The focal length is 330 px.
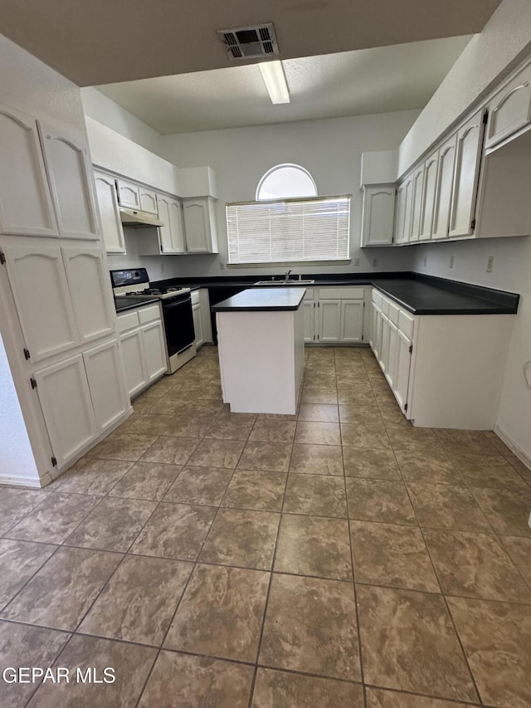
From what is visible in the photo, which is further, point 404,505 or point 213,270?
point 213,270

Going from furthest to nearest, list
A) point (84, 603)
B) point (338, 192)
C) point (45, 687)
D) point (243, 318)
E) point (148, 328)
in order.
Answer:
1. point (338, 192)
2. point (148, 328)
3. point (243, 318)
4. point (84, 603)
5. point (45, 687)

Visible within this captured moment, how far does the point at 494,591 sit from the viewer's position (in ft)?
4.27

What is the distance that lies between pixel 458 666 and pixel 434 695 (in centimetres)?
14

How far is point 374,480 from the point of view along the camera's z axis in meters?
1.97

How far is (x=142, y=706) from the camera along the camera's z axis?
101 centimetres

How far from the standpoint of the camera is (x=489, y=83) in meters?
1.89

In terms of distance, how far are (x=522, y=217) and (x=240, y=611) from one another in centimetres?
263

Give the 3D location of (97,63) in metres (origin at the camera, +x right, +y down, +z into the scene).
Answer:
(-1.06, -1.83, 2.09)

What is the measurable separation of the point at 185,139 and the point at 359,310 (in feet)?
11.9

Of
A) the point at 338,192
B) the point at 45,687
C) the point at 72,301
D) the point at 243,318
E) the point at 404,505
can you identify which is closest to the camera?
the point at 45,687

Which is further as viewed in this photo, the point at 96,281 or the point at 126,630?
the point at 96,281

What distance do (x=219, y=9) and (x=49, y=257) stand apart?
64.3 inches

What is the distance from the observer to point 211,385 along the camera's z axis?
11.6ft

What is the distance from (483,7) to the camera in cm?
177

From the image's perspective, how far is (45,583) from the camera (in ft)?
4.68

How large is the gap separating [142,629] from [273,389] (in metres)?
1.82

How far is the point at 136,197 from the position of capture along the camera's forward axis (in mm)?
3705

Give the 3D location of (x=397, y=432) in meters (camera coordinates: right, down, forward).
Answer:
(0.99, 0.59, 2.49)

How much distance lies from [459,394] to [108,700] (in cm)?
250

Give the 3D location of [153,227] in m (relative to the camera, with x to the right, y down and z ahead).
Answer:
(-1.41, -1.60, 4.20)

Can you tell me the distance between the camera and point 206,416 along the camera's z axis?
2.88 metres

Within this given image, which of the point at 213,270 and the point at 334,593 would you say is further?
the point at 213,270
